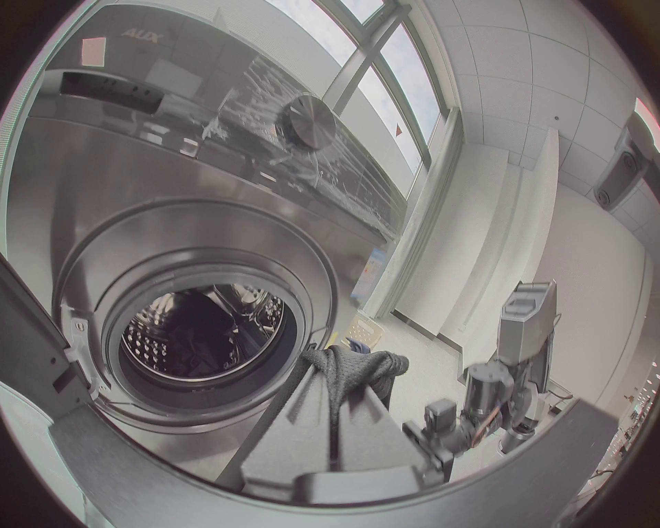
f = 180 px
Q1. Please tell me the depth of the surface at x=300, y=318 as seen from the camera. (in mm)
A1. 291 millimetres

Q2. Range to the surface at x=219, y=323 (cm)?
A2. 50.1 centimetres

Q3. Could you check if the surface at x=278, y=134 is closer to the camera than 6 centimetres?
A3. no

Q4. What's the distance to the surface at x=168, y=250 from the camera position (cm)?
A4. 13.4 centimetres

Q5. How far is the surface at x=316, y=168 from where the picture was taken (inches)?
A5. 7.1 inches

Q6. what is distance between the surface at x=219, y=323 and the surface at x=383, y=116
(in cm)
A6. 179.4 centimetres

